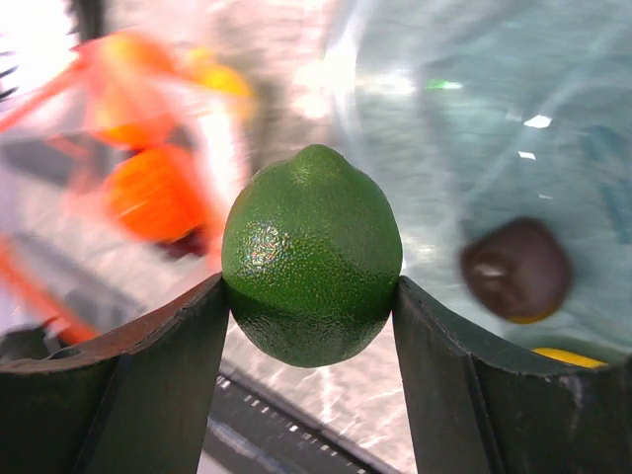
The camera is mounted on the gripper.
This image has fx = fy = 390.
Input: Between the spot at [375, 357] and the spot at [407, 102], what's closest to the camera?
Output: It looks like the spot at [407, 102] is nearer.
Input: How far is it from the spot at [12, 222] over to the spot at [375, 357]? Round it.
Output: Looks like 0.66 metres.
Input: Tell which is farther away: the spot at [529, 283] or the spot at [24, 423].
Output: The more distant is the spot at [529, 283].
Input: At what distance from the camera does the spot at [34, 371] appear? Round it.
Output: Roughly 0.05 metres from the viewpoint.
